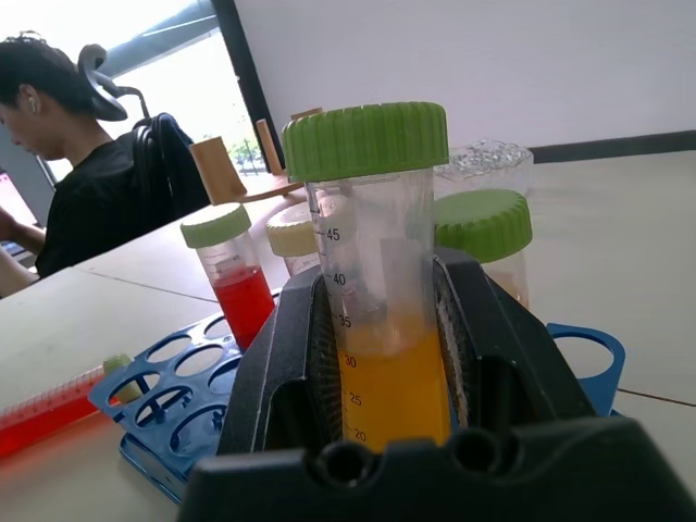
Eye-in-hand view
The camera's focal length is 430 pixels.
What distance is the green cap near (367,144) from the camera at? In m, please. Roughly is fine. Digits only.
0.08

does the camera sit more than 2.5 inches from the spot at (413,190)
yes

